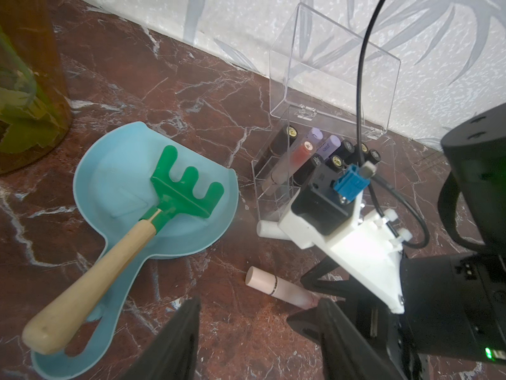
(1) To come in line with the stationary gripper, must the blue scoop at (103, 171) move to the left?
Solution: No
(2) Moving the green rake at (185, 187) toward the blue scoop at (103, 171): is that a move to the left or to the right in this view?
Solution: left
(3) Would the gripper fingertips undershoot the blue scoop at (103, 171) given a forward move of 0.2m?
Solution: No
